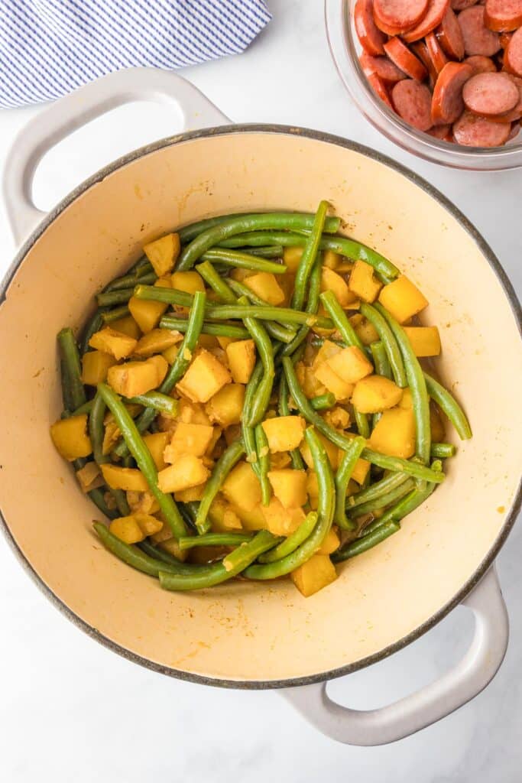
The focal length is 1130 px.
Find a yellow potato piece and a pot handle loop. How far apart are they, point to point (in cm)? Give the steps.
Yellow potato piece: pixel (314, 575), depth ≈ 58.2 cm
Pot handle loop: pixel (428, 695), depth ≈ 54.3 cm
Difference across the image ≈ 7.4 cm
Depth difference = 58.2 - 54.3 = 3.9 cm
Distance = √(difference across the image² + depth difference²) = √(7.4² + 3.9²) = 8.4 cm
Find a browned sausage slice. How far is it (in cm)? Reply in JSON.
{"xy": [449, 93], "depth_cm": 57.7}
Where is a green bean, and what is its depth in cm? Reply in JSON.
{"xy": [231, 309], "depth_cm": 58.4}
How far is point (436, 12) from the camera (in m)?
0.57
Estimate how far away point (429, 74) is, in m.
0.59
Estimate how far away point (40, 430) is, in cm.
57.6
